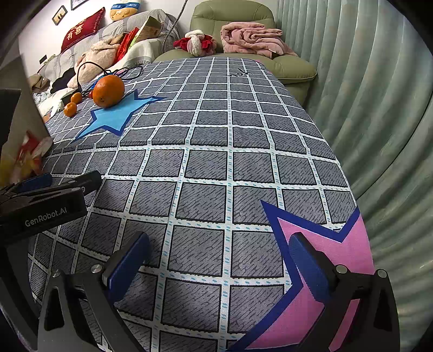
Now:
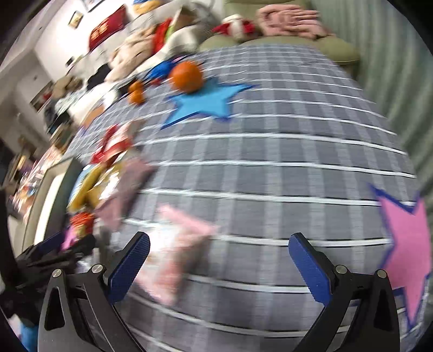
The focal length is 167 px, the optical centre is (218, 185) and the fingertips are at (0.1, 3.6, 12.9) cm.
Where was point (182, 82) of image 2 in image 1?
[98, 96]
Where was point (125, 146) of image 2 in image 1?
[42, 158]
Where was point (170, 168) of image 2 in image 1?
[61, 180]
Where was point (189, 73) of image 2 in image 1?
[104, 87]
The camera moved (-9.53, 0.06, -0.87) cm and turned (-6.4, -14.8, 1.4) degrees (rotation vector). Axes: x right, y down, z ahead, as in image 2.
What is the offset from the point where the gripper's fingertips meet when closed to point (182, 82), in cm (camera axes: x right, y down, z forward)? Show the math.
Same point in image 1: (98, 96)
Lens distortion: too large to triangulate
Depth by eye ≈ 23.3 cm
Right of the camera ≈ -5.9 cm
Down from the camera ≈ -16.9 cm
From the fingertips = (right, down, depth) − fingertips = (-5.9, -16.9, 23.3) − (0.1, 3.6, 12.9) = (-6.0, -20.5, 10.4) cm
Between the fingers? no
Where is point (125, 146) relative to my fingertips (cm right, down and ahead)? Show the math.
Same point in image 1: (42, 158)
Lens distortion: too large to triangulate
Depth by eye ≈ 20.6 cm
Right of the camera ≈ -13.2 cm
Down from the camera ≈ -5.5 cm
From the fingertips = (right, down, depth) − fingertips = (-13.2, -5.5, 20.6) − (0.1, 3.6, 12.9) = (-13.3, -9.1, 7.7) cm
Between the fingers? no
